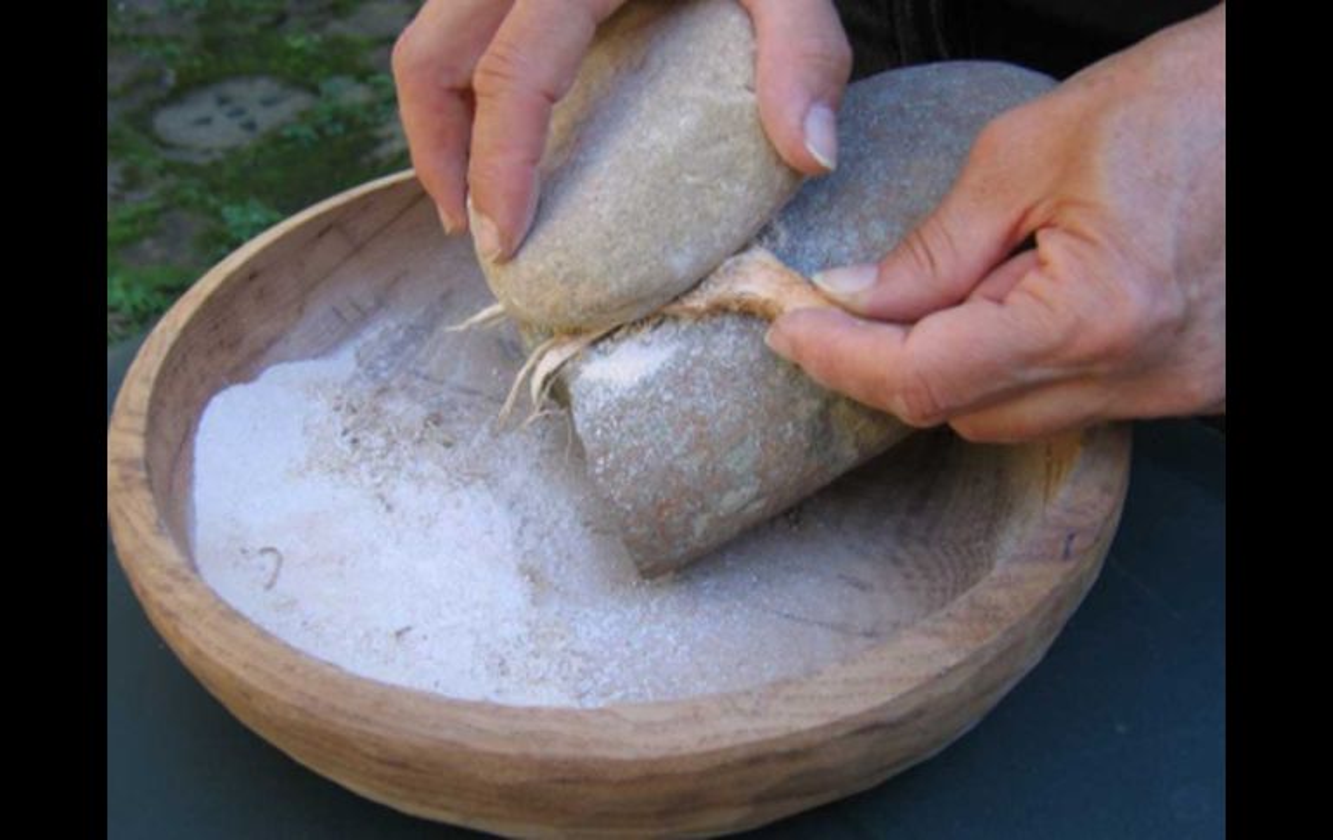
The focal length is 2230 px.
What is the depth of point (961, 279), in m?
0.592
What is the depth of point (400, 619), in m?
0.623
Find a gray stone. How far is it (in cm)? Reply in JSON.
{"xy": [719, 371], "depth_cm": 61.6}
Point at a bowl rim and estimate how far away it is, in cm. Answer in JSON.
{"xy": [606, 724], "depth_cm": 52.7}
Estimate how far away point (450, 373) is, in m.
0.724
